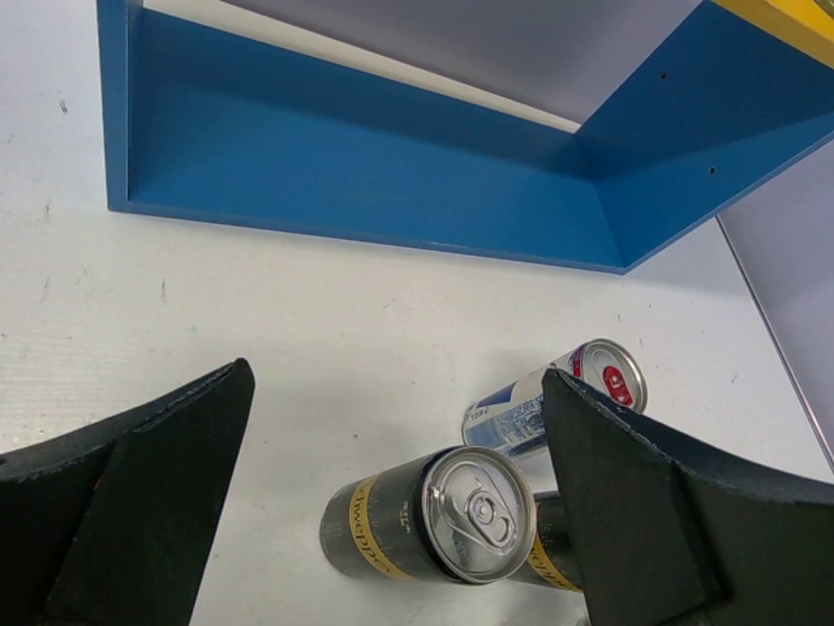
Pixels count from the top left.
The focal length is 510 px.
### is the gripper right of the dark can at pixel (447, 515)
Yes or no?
No.

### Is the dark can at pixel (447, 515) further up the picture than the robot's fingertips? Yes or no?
No.

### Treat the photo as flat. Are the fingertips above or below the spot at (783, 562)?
Above.

